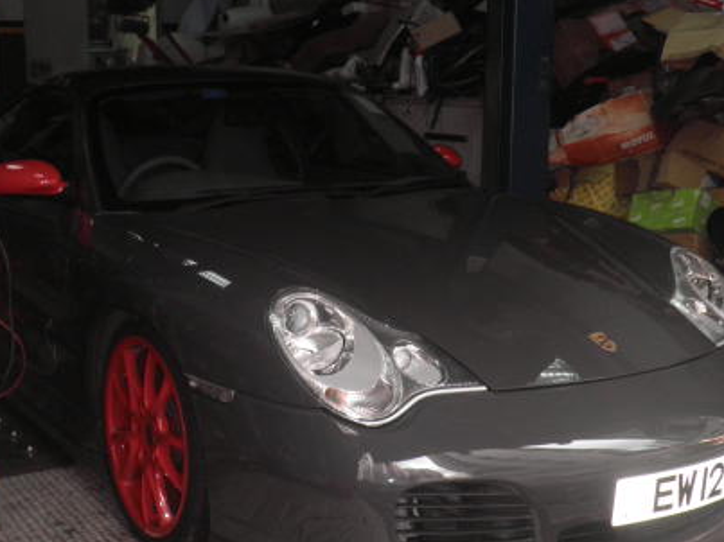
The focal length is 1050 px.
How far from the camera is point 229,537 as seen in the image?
2.23 m

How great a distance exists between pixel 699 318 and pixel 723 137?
252 cm

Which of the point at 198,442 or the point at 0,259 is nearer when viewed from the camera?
the point at 198,442

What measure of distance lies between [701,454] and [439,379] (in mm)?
560

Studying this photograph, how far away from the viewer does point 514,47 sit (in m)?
4.61

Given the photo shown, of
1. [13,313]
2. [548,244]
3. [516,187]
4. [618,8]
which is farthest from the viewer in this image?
[618,8]

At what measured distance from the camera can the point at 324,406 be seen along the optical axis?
2.03 metres

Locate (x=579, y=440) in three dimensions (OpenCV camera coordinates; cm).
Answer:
(42, 33, 205)

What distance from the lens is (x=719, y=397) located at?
7.47ft

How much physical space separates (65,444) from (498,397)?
4.82ft

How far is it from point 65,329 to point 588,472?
153 centimetres

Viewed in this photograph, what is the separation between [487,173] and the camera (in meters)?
4.85

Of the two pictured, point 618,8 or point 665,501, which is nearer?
point 665,501

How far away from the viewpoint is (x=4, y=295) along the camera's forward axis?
332cm

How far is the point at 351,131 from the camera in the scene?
3.31 metres

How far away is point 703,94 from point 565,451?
3.26m

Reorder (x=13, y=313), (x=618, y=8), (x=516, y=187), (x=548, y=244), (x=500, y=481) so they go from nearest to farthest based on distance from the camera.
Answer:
(x=500, y=481) < (x=548, y=244) < (x=13, y=313) < (x=516, y=187) < (x=618, y=8)

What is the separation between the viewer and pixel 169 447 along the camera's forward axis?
2.49 meters

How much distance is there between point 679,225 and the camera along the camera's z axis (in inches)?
183

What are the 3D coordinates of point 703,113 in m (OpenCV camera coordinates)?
(1.58, -0.73, 4.97)

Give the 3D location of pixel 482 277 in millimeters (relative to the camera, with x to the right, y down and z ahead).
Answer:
(280, 15, 2472)

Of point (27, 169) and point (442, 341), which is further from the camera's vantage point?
point (27, 169)

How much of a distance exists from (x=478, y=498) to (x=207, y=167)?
1357 millimetres
